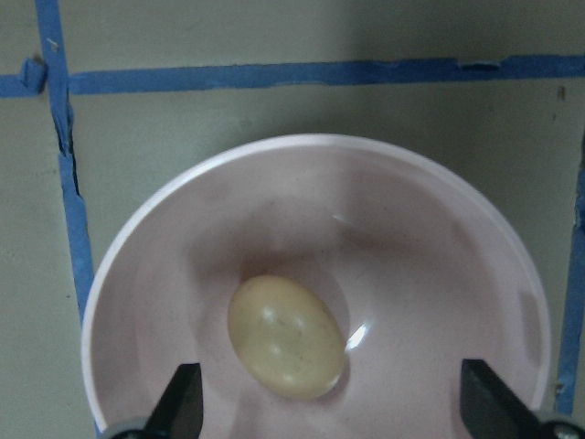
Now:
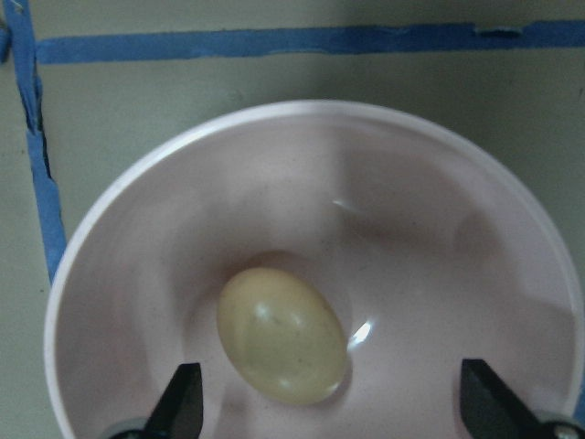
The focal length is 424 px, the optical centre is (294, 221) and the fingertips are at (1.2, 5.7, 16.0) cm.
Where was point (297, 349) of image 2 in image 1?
[299, 348]
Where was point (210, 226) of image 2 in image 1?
[222, 237]
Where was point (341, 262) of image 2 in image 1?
[340, 270]
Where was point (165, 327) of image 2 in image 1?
[181, 329]
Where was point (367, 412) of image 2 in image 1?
[364, 407]
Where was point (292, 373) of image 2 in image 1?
[295, 370]
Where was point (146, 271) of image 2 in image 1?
[166, 277]
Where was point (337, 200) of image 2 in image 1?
[336, 215]
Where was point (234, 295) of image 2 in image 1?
[243, 300]
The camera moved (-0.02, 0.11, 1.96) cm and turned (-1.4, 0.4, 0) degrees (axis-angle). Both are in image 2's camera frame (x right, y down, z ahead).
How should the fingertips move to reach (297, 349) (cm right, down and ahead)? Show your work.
Same point in image 1: (299, 348)
Lens distortion: small
With the camera's turn undone = (299, 348) rotated by (1.4, -0.4, 0) degrees = (296, 337)
Disparity in y = 337 - 349 = -12 px
Pixels from centre = 337 - 221 = 116 px
Depth = (focal length · move down - pixels from centre · move ahead) / disparity = (424 · 0.11 - 116 · 1.96) / (-12) = (46.64 - 227.36) / (-12) = -180.72 / (-12) = 15.1 cm
Right of the camera = (x - centre x) · depth / focal length = (297 - 294) · 15.1 / 424 = 0.1 cm
Down from the camera = (y - centre y) · depth / focal length = (349 - 221) · 15.1 / 424 = 4.6 cm
From the fingertips = (right, down, depth) - fingertips = (0.1, 4.6, 15.1) - (1.2, 5.7, 16.0) = (-1.1, -1.1, -0.9) cm
Would closing now pinch that exact spot? maybe
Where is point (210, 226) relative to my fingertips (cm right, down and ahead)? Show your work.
Same point in image 1: (222, 237)
Lens distortion: small
With the camera's turn undone = (222, 237) rotated by (1.4, -0.4, 0) degrees = (219, 227)
Disparity in x = 219 - 210 = 9 px, too small to triangulate
Depth by eye ≈ 16.4 cm
Right of the camera = (x - centre x) · depth / focal length = (210 - 294) · 16.4 / 424 = -3.2 cm
Down from the camera = (y - centre y) · depth / focal length = (226 - 221) · 16.4 / 424 = 0.2 cm
From the fingertips = (right, down, depth) - fingertips = (-3.2, 0.2, 16.4) - (1.2, 5.7, 16.0) = (-4.4, -5.5, 0.4) cm
Would closing now pinch that exact spot? no
